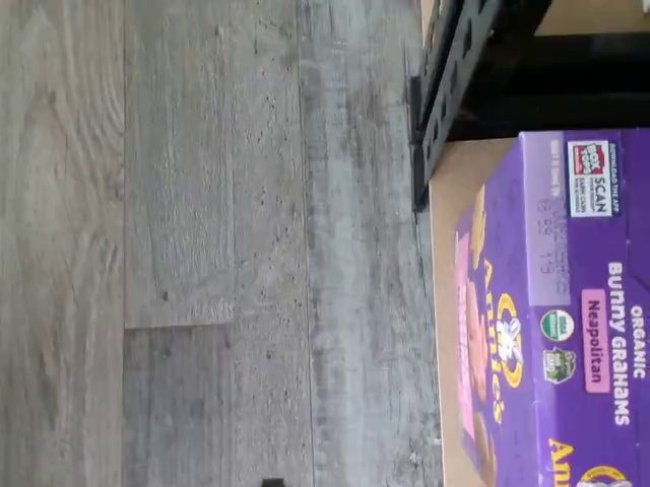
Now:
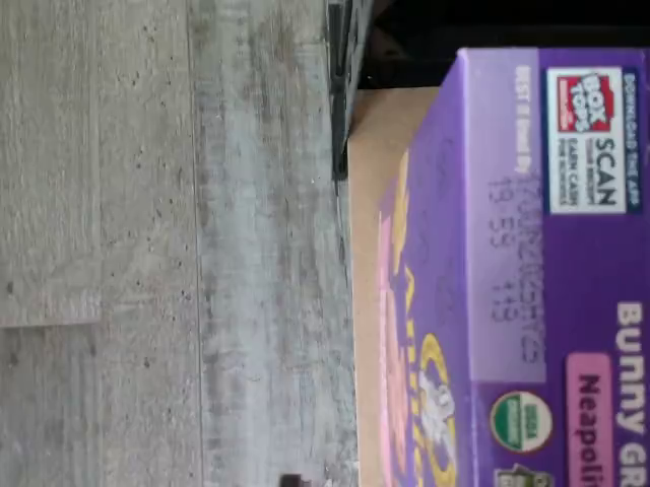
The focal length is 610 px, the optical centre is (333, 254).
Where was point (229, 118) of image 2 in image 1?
[330, 165]
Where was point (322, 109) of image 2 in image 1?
[404, 156]
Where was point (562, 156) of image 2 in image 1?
[576, 187]
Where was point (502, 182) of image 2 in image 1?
[544, 200]
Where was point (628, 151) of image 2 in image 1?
[612, 184]
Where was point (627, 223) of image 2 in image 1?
[613, 221]
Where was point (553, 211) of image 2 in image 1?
[572, 215]
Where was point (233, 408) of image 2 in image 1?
[335, 392]
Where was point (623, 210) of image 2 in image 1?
[610, 214]
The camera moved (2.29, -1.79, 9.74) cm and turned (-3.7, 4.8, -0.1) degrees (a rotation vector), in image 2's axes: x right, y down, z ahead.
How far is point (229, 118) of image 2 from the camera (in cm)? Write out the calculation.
In image 1: (330, 165)
Lens distortion: small
With the camera's turn undone = (330, 165) rotated by (3.7, -4.8, 0.1) degrees = (279, 124)
Shift in x = 279 − 229 = 50 px
Pixels from centre = 279 − 333 = -54 px
Depth = (focal length × move right − pixels from centre × move ahead) ÷ shift = (610 × 2.29 − (-54) × 9.74) ÷ 50 = (1396.9 − (-525.96)) ÷ 50 = 1922.86 ÷ 50 = 38.5 cm
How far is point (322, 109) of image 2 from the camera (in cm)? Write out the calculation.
In image 1: (404, 156)
Lens distortion: small
With the camera's turn undone = (404, 156) rotated by (3.7, -4.8, 0.1) degrees = (353, 116)
Shift in x = 353 − 322 = 31 px
Pixels from centre = 353 − 333 = 20 px
Depth = (focal length × move right − pixels from centre × move ahead) ÷ shift = (610 × 2.29 − 20 × 9.74) ÷ 31 = (1396.9 − 194.8) ÷ 31 = 1202.1 ÷ 31 = 38.8 cm
